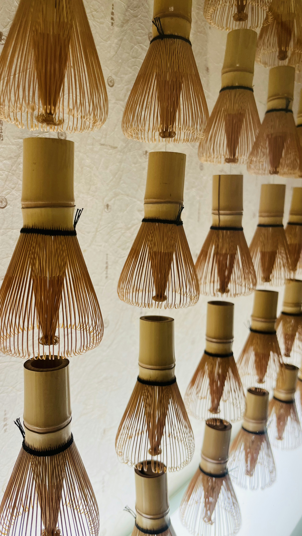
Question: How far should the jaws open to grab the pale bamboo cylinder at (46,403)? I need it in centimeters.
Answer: 2.7 centimeters

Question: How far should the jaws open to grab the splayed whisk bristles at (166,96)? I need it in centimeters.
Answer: 6.7 centimeters

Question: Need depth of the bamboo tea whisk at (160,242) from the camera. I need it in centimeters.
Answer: 39.6 centimeters

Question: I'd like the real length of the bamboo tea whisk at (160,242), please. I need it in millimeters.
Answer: 103 millimeters

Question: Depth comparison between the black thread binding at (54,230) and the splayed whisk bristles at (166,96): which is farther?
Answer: the splayed whisk bristles

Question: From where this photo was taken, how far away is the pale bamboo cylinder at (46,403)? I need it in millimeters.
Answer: 351 millimeters

